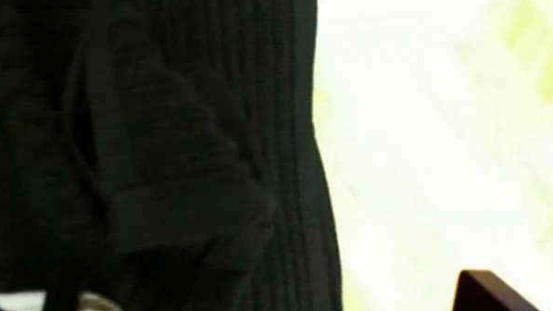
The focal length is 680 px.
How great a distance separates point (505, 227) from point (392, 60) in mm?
94

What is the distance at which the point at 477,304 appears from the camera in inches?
6.20

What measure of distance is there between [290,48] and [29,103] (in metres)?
0.10

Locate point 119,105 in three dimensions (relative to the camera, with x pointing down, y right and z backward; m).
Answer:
(-0.013, -0.039, -0.168)

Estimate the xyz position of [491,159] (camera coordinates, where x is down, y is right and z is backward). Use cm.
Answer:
(0.3, 9.5, -33.0)

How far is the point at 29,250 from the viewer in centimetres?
16.8

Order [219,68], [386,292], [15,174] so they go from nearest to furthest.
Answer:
[15,174], [219,68], [386,292]

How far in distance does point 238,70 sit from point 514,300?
112mm

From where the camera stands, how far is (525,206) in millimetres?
338

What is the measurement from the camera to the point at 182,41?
213 mm

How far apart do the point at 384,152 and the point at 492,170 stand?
0.192 ft

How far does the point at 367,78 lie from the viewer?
301 mm

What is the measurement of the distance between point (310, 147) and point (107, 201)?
97mm

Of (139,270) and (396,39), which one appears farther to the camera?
(396,39)

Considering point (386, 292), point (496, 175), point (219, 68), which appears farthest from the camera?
point (496, 175)

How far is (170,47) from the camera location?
20.6 centimetres

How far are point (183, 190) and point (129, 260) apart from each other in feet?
0.08

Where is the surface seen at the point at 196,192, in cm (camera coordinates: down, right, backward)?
(0.9, -2.0, -16.9)

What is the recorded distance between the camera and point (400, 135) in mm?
306

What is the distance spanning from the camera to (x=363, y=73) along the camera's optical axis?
0.30 meters

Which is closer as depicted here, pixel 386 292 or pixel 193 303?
pixel 193 303

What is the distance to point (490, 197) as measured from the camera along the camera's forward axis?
32.8 cm

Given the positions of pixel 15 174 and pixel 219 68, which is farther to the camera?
pixel 219 68
